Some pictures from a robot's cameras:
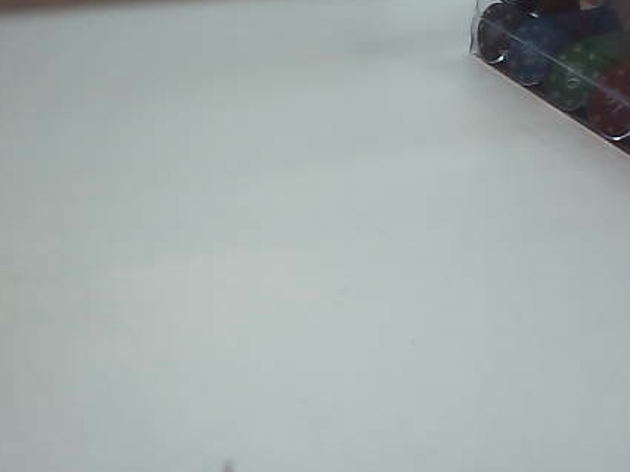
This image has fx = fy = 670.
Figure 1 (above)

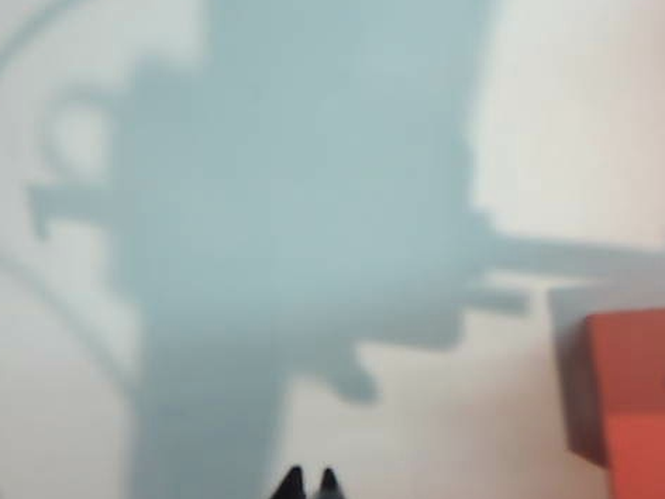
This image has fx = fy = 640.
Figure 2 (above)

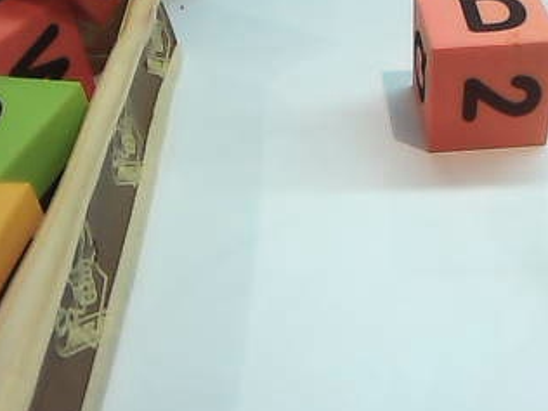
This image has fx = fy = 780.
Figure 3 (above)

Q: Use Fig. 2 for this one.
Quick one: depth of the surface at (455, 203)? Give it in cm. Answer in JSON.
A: {"estimate_cm": 17.0}
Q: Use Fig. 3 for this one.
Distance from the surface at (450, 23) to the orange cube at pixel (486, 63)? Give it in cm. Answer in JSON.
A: {"estimate_cm": 2.2}
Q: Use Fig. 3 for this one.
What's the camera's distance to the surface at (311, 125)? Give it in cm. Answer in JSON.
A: {"estimate_cm": 33.9}
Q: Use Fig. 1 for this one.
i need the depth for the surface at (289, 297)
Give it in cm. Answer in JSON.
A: {"estimate_cm": 29.7}
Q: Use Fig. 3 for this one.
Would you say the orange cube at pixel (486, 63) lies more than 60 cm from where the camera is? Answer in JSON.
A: {"estimate": false}
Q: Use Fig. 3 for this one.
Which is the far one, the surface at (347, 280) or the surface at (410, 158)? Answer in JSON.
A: {"estimate": "surface at (410, 158)"}
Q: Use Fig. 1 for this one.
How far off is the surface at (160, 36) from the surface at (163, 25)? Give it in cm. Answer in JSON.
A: {"estimate_cm": 2.3}
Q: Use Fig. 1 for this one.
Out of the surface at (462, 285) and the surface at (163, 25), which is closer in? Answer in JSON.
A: {"estimate": "surface at (462, 285)"}
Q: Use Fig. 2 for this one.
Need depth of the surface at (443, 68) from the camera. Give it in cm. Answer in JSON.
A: {"estimate_cm": 15.7}
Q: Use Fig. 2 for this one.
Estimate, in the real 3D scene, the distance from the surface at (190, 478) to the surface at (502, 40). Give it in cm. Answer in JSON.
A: {"estimate_cm": 18.3}
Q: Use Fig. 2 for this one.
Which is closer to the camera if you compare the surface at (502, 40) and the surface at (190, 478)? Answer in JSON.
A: {"estimate": "surface at (502, 40)"}
